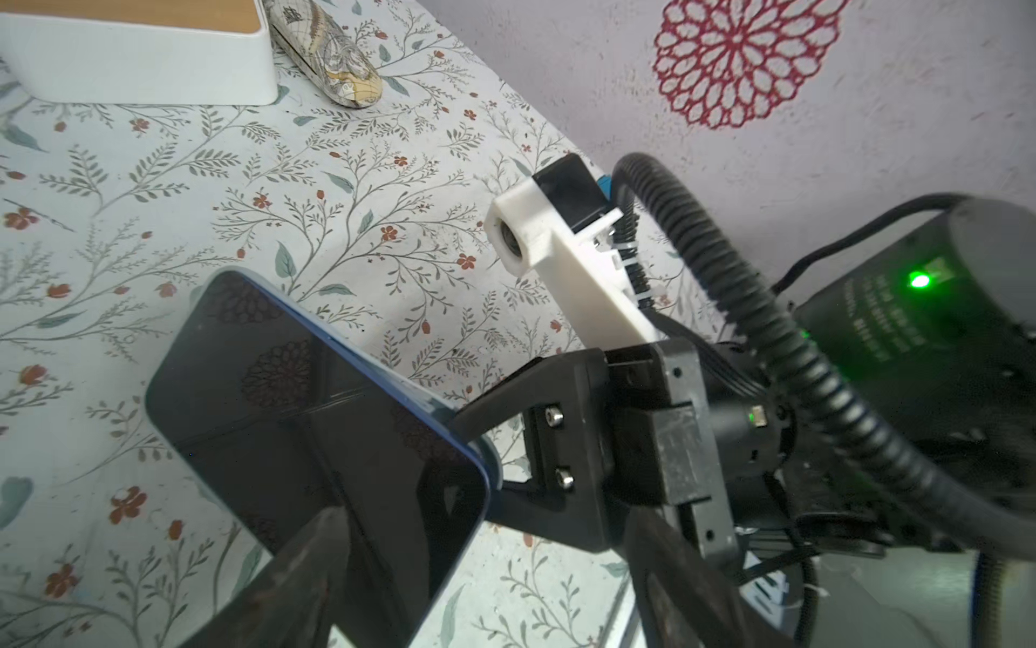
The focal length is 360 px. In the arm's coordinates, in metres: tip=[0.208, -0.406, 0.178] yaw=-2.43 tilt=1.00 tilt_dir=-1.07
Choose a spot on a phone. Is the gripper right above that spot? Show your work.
Phone: at (313, 438)
Spot straight below the gripper: (447, 532)
Error right in the image: about -0.050 m
Error up in the image: about 0.030 m
Image right, in the arm's axes = (cos(yaw), sin(yaw)) = (cos(-2.43), sin(-2.43)) = (-0.757, -0.653)
Image up, in the arm's axes = (-sin(yaw), cos(yaw)) = (0.653, -0.757)
Move = error right * image right + error up * image up = -0.050 * (-0.757, -0.653) + 0.030 * (0.653, -0.757) = (0.057, 0.010) m
Target = tip + move = (0.208, -0.406) + (0.057, 0.010) = (0.265, -0.396) m
Length of the move = sqrt(0.057^2 + 0.010^2) = 0.058 m
Lined up (within 0.02 m)? 0.058 >= 0.02, so no
